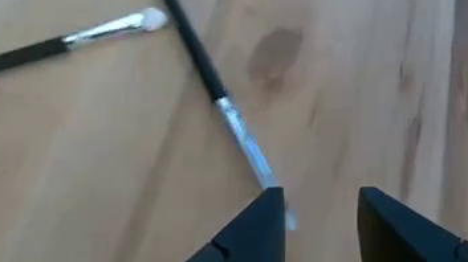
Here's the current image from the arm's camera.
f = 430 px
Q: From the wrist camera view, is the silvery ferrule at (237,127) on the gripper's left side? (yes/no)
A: Yes.
